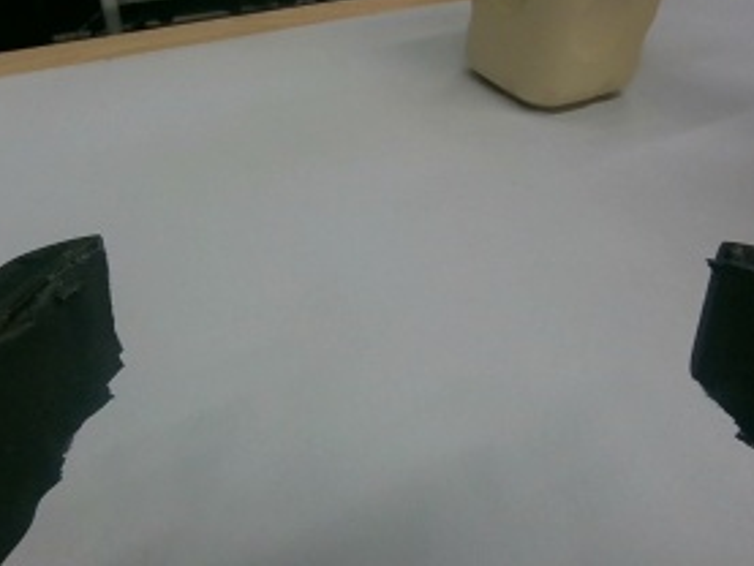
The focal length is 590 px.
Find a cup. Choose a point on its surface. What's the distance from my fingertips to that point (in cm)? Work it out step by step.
Where the fingertips would meet: at (398, 279), depth ≈ 11.4 cm
Cup: at (567, 1), depth ≈ 29.5 cm
Ahead = object depth − fingertip depth = 29.5 − 11.4 = 18.1 cm
Right of the fingertips ≈ 10.0 cm
Down from the fingertips ≈ -12.7 cm
Straight-line distance = √(ahead² + right² + down²) = √(18.1² + 10.0² + (-12.7)²) = 24.3 cm
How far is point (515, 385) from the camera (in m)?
0.19
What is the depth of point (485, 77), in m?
0.36
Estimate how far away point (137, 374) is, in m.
0.19
